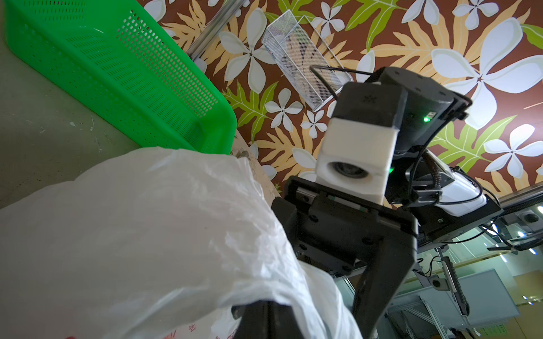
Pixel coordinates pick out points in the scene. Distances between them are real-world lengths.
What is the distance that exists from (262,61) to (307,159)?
393mm

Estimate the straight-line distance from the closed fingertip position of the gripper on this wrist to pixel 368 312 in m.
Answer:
0.07

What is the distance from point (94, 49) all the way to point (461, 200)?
0.72 meters

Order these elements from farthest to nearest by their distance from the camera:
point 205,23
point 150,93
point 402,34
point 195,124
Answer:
point 205,23
point 402,34
point 195,124
point 150,93

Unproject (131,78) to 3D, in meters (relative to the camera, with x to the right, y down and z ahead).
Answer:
(-0.303, -0.181, 0.417)

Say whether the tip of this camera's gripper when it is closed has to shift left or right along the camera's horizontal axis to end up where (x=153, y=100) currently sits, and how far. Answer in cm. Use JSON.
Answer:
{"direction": "left", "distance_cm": 26.7}

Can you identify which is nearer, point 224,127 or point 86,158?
point 86,158

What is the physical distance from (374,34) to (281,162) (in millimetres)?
506

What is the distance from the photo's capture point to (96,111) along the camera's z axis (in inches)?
12.30

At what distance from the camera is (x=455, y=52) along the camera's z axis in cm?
55.0

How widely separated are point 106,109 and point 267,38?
0.46 m

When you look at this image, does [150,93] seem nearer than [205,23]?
Yes

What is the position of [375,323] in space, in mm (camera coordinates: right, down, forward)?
(61, 84, 108)

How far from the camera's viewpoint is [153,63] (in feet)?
1.52

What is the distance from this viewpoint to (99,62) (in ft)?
1.21

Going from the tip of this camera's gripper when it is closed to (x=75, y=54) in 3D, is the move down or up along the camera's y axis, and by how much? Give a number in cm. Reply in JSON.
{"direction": "up", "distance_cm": 18.1}

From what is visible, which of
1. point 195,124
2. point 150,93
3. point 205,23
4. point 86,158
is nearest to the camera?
point 86,158

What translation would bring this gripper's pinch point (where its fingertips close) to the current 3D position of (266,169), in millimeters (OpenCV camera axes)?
(-13, -38, 733)

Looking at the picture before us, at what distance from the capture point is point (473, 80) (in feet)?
1.82

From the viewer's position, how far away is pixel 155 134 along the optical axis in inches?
12.67

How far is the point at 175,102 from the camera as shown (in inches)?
19.74

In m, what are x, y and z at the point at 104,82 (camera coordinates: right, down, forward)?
(-0.226, -0.107, 0.260)

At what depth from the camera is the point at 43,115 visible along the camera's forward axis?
262 mm

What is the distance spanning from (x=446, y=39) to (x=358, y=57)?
0.763 feet

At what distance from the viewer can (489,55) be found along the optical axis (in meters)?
0.53

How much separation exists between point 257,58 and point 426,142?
2.217 feet

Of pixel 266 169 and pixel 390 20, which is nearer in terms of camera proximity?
pixel 390 20
